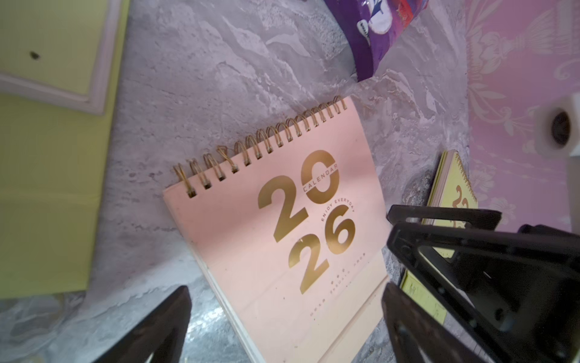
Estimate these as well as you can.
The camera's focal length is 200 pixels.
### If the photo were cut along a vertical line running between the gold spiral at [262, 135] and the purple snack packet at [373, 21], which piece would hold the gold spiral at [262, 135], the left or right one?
left

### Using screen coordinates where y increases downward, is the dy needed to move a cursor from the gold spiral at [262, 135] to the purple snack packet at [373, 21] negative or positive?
negative

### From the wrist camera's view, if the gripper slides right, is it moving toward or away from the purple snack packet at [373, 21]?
toward

